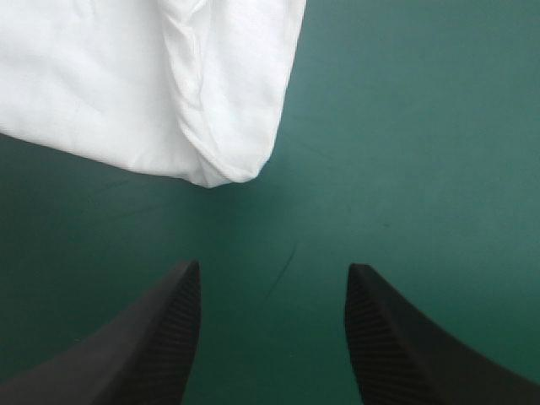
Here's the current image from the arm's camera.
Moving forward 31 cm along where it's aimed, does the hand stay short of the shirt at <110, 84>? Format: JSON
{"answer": false}
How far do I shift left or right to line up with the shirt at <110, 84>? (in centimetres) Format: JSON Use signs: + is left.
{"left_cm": 8.7}
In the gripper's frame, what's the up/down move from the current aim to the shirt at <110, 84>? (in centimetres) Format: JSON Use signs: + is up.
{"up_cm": 4.3}
